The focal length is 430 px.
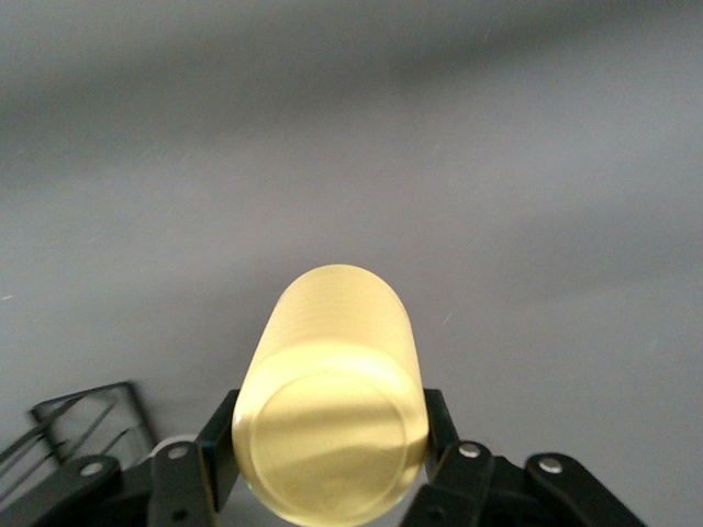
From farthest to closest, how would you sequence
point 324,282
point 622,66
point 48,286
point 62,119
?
1. point 48,286
2. point 62,119
3. point 622,66
4. point 324,282

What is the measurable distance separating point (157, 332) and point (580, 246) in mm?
456

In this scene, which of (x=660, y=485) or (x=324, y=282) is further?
(x=660, y=485)

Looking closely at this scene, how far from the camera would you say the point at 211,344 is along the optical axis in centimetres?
47.2

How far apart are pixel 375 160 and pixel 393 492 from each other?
0.329 m

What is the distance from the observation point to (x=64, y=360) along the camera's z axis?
19.35 inches

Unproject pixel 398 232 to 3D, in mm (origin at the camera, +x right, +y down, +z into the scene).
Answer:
(44, -33, 426)

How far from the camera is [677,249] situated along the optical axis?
411 mm

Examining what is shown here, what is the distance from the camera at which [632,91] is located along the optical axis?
379 mm

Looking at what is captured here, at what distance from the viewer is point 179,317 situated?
0.467 meters

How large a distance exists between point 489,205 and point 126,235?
0.375m

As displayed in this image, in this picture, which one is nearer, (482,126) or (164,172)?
(482,126)

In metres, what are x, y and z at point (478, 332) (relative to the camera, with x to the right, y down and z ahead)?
(0.130, 0.070, 0.447)

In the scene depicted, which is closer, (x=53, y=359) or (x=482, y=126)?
(x=482, y=126)

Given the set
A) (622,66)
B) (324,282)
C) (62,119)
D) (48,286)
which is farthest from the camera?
(48,286)

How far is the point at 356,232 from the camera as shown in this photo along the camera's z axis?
429 mm

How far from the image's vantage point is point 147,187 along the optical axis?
0.432 metres

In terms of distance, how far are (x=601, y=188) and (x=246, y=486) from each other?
0.519 m

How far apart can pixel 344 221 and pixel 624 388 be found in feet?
1.143

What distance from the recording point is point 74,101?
1.365 feet

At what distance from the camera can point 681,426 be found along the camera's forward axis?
458mm

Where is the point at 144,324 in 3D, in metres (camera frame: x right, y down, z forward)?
(-0.234, 0.066, 0.472)

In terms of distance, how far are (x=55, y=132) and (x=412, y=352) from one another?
454 millimetres
